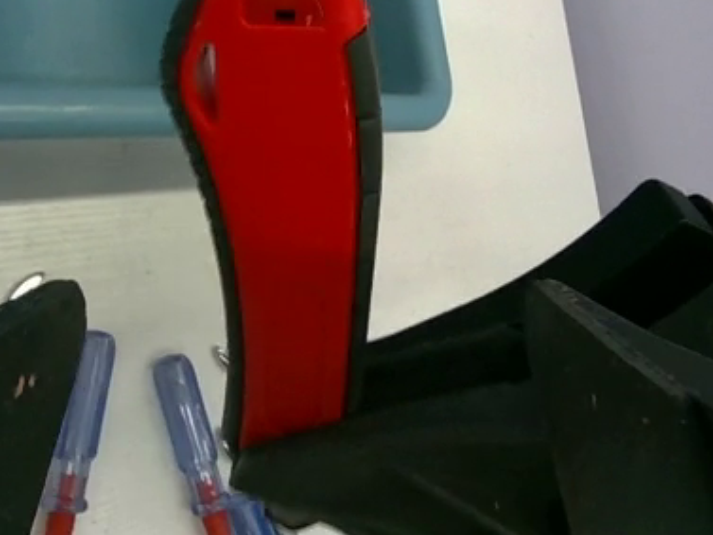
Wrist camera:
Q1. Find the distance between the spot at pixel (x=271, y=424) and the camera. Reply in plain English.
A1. Along the camera's viewing axis, the spot at pixel (x=271, y=424) is 17.7 centimetres out.

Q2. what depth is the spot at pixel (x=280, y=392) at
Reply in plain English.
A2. In camera coordinates, the spot at pixel (x=280, y=392) has a depth of 17.4 centimetres.

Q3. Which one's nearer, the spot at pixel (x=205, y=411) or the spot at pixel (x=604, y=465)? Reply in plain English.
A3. In this photo, of the spot at pixel (x=205, y=411) and the spot at pixel (x=604, y=465), the one closer to the camera is the spot at pixel (x=604, y=465).

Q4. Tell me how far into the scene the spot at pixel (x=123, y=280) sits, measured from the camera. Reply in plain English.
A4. The camera is separated from the spot at pixel (x=123, y=280) by 37.8 centimetres.

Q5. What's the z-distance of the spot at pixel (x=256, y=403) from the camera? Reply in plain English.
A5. From the viewpoint of this photo, the spot at pixel (x=256, y=403) is 17.5 centimetres away.

